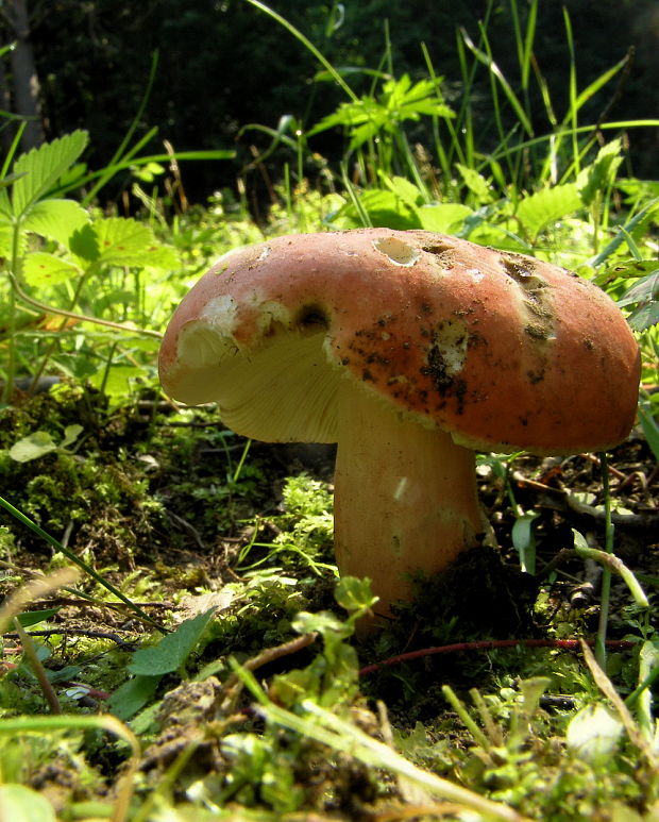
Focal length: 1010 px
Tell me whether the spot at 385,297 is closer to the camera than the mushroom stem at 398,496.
Yes
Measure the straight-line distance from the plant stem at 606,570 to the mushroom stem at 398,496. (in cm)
4.7cm
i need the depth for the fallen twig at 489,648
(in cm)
20.2cm
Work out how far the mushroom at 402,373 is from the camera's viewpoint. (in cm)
18.7cm
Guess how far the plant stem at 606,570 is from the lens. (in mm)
197mm
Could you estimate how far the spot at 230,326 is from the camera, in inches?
7.8in
